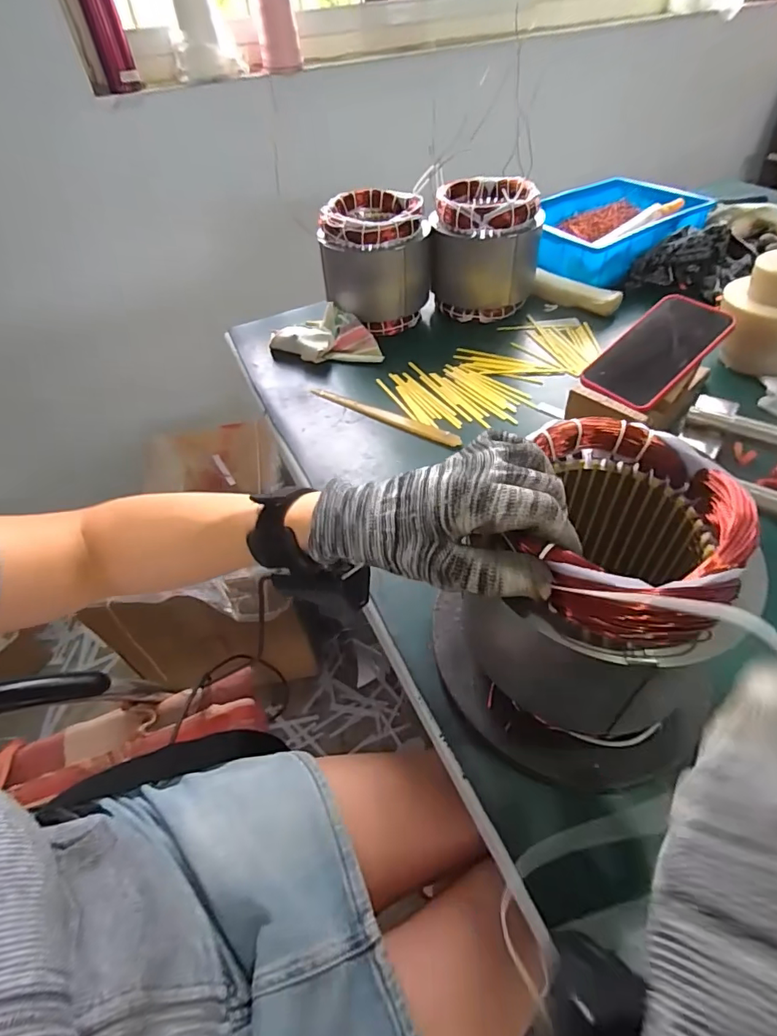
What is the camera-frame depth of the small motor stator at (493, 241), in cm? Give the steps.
Edge pixels: (487, 177), (487, 323)
Real size across the view ≈ 21.5 cm
Size in the image = 323 - 177 = 146 px
Focal length ≈ 490 px
Distance from the camera = focal length · real size / size in the image = 490 · 21.5 / 146 = 72.2 cm
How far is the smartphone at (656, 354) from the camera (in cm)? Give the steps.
Edge pixels: (606, 399), (708, 304)
Real size across the view ≈ 15.3 cm
Size in the image = √((708 - 606)² + (399 - 304)²) = 139 px
Distance from the camera = focal length · real size / size in the image = 490 · 15.3 / 139 = 53.9 cm
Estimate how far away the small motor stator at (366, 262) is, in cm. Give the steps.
Edge pixels: (378, 188), (378, 336)
Real size across the view ≈ 21.7 cm
Size in the image = 336 - 188 = 148 px
Distance from the camera = focal length · real size / size in the image = 490 · 21.7 / 148 = 71.8 cm
